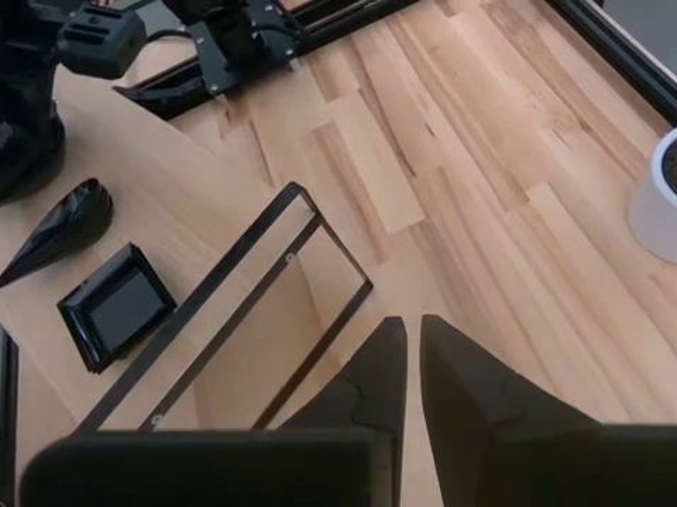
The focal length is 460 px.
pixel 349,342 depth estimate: 16.5 inches.
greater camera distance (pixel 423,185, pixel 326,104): Pixel 326,104.
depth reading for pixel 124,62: 11.5 inches.
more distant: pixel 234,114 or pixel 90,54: Pixel 234,114.
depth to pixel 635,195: 14.6 inches.
